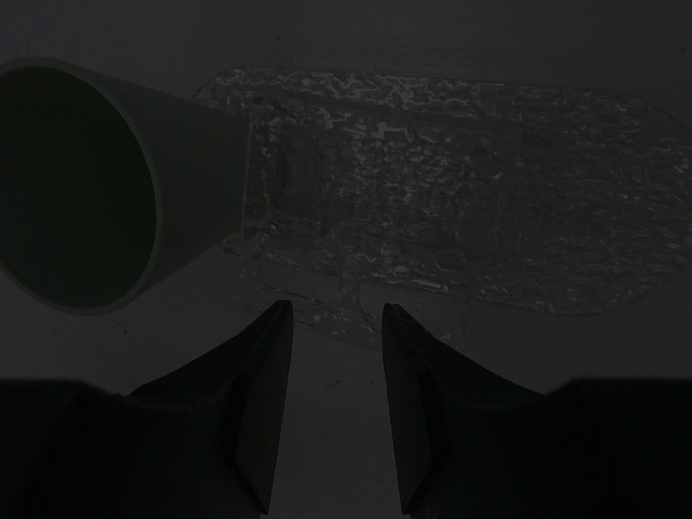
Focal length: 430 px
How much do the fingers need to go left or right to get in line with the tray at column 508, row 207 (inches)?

right: 3.6 inches

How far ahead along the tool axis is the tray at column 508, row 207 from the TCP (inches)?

about 3.4 inches

